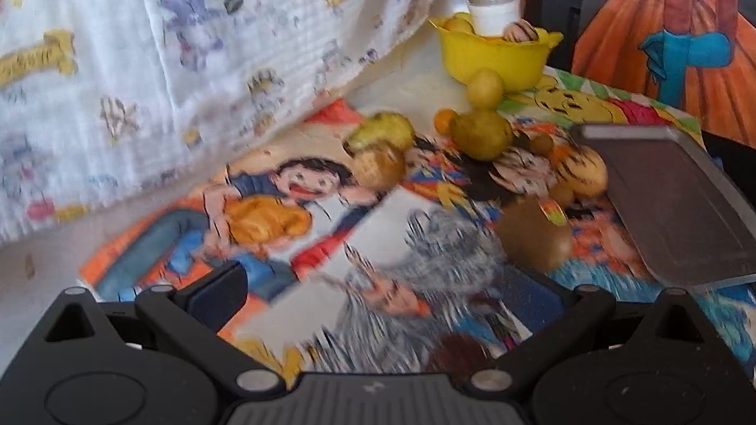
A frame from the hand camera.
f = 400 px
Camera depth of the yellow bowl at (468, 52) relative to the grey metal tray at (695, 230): farther.
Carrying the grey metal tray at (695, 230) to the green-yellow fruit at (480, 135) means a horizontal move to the left in the frame.
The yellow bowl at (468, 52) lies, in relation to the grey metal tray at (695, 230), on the left side of it in the image.
